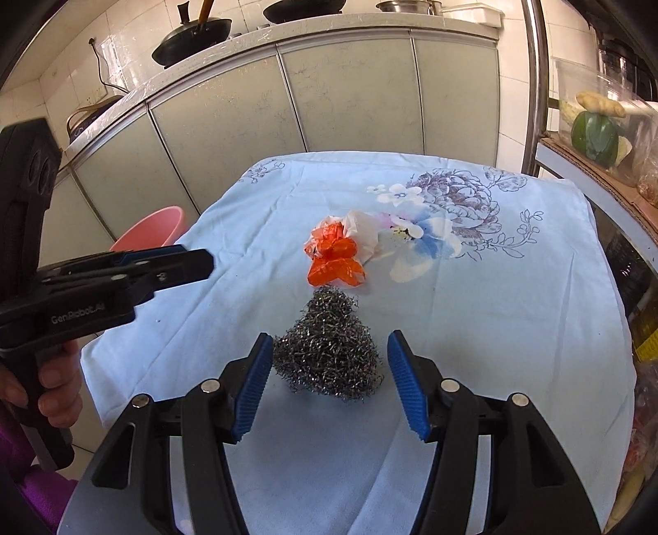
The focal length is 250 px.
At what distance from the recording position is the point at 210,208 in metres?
0.33

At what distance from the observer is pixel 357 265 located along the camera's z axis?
0.591 ft

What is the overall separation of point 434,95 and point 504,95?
1.089 ft

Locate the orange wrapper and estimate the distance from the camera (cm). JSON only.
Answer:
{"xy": [335, 257], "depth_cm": 18.5}

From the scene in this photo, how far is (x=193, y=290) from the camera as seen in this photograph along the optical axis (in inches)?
9.33

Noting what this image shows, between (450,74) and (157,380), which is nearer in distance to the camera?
(157,380)

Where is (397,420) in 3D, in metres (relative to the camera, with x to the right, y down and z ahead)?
(0.039, 0.086, 0.125)

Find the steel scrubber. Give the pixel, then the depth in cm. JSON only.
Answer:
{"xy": [329, 350], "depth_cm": 12.8}

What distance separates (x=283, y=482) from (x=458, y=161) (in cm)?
37.5

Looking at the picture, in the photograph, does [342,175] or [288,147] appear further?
[288,147]

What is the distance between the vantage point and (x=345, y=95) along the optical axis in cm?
60.0

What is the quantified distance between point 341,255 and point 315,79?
0.64 m

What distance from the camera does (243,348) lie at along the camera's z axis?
0.590 feet

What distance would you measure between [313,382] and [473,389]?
97mm

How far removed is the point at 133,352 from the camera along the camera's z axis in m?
0.19

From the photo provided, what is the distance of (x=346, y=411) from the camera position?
13.5cm

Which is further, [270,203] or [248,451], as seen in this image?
[270,203]

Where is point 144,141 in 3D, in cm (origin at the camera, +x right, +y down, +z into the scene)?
(-55.3, -38.7, 52.7)

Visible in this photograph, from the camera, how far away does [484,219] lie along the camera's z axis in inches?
8.75
